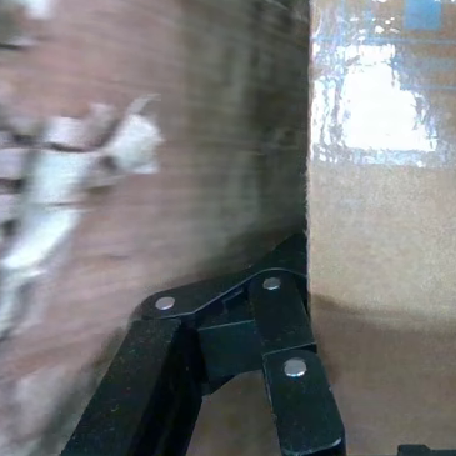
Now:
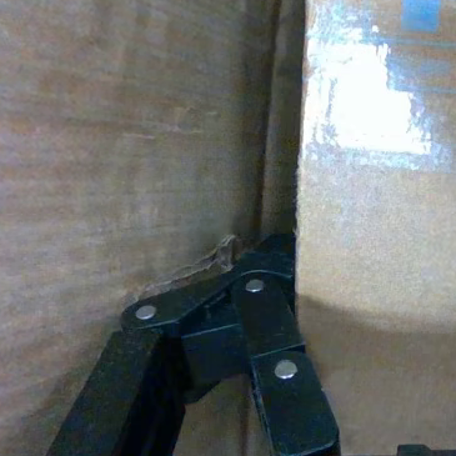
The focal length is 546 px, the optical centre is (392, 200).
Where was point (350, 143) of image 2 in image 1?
moved
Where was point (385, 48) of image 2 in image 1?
moved
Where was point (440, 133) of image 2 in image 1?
moved
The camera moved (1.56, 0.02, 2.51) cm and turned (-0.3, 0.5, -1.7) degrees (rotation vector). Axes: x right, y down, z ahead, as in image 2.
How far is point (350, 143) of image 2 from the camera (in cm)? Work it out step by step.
In image 1: it moved, so can't triangulate
Estimated depth ≈ 11.8 cm
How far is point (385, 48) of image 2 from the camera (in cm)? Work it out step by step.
In image 1: it moved, so can't triangulate
Estimated depth ≈ 11.4 cm
